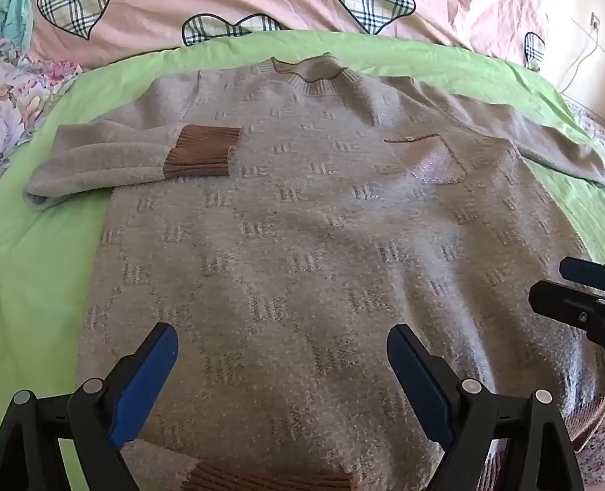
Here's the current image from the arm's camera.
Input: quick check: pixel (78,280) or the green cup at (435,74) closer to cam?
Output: can't see any green cup
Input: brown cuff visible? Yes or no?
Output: yes
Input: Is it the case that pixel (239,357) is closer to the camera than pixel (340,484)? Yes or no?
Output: no
